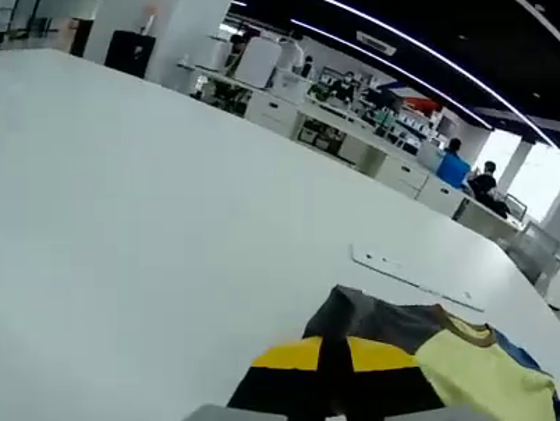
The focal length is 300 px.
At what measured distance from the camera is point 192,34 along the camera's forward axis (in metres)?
2.352

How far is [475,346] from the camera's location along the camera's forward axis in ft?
1.042

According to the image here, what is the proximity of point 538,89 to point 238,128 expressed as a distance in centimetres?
480.4

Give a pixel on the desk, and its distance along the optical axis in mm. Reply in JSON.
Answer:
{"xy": [81, 208], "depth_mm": 289}

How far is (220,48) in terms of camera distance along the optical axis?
2.145 m

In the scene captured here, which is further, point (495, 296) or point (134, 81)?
point (134, 81)

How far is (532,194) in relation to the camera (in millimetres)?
4221

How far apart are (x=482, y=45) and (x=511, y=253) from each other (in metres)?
2.986

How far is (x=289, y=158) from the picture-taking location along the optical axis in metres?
0.790

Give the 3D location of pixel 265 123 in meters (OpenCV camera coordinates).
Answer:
(-0.125, -0.667, 2.204)

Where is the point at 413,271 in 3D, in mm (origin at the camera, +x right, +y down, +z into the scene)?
(231, 108, 472)

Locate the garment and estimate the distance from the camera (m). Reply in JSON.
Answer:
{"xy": [471, 368], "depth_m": 0.273}

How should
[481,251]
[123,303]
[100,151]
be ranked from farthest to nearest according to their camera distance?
1. [481,251]
2. [100,151]
3. [123,303]

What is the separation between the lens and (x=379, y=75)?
595.7cm

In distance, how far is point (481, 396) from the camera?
0.733ft

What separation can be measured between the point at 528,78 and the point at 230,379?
4.982 metres

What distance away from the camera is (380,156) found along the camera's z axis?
235.1 cm

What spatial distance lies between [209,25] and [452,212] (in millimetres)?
2975

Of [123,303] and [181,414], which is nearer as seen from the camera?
[181,414]
